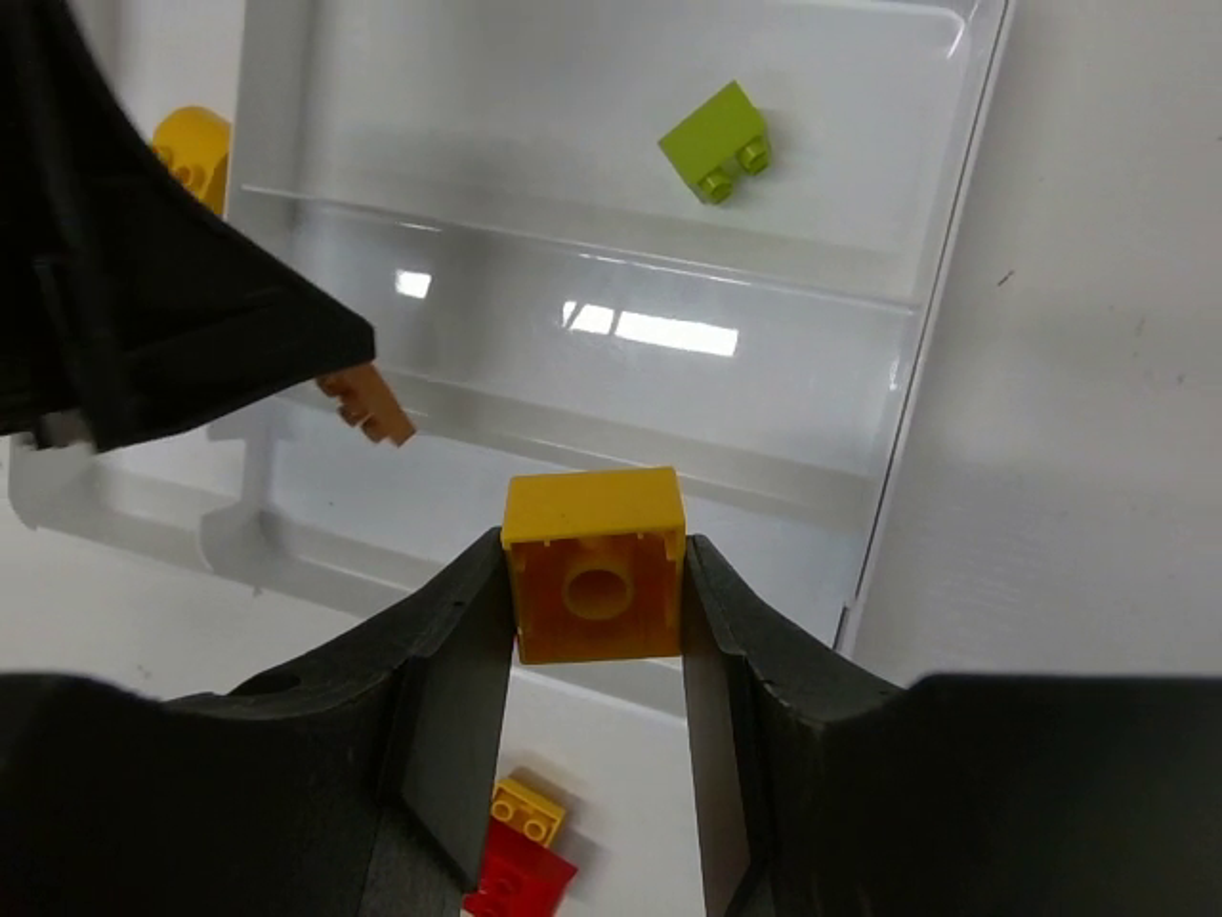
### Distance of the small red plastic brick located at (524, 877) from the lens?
The small red plastic brick located at (524, 877) sits about 30.4 cm away.

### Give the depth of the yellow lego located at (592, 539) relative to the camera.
Estimated at 12.9 cm.

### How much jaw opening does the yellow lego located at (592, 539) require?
Close to 3.0 cm.

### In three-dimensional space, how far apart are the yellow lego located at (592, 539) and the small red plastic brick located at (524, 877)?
Somewhere around 24.0 cm.

